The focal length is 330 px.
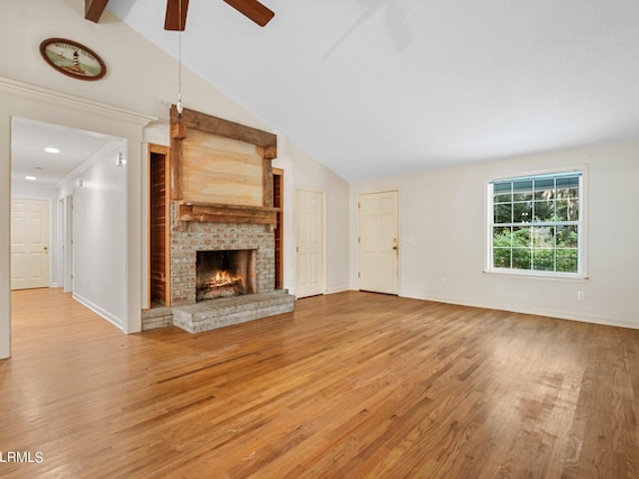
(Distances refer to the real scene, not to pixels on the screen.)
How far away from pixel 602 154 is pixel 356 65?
3.46 metres

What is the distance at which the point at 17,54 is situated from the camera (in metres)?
3.05

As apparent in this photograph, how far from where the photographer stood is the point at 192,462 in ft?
5.22

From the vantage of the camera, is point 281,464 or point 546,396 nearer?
point 281,464

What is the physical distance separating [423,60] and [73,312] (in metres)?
5.79

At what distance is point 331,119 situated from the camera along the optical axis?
191 inches

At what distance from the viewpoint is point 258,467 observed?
1571 millimetres

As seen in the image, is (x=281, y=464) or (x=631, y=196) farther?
(x=631, y=196)

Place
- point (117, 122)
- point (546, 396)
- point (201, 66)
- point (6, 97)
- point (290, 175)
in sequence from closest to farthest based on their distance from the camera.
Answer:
point (546, 396), point (6, 97), point (117, 122), point (201, 66), point (290, 175)

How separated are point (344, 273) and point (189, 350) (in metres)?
4.15

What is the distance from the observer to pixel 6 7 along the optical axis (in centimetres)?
299

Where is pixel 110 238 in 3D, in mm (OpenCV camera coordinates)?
(-2724, -15, 4181)

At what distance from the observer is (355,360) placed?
2.96m

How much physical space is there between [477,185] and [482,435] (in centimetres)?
435

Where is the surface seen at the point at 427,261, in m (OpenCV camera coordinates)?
(1.94, 0.41, 5.91)

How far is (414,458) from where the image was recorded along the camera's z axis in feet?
5.45

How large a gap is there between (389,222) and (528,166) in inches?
96.4

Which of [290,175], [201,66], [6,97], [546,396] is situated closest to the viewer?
[546,396]

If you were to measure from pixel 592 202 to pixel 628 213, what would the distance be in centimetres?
38

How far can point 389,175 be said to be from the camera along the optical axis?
6368 millimetres

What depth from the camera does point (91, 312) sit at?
4800mm

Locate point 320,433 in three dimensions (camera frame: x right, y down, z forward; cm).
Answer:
(0, 111, 186)
